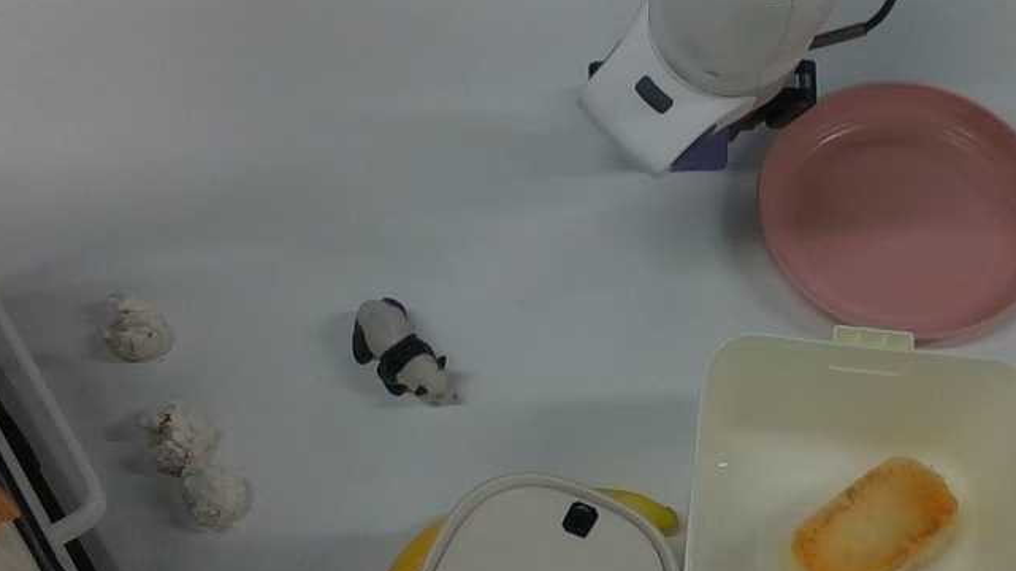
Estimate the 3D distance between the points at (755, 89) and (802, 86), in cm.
13.4
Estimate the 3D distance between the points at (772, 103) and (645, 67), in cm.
18.7
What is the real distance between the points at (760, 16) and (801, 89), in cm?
23.6
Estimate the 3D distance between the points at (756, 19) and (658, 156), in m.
0.130
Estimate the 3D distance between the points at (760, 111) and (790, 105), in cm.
4.3
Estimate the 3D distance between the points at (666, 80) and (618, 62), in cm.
2.7
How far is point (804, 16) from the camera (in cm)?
64.6
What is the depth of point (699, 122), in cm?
74.6
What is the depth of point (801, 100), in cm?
86.5
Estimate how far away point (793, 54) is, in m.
0.722
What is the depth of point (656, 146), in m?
0.751
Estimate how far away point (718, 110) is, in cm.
74.3
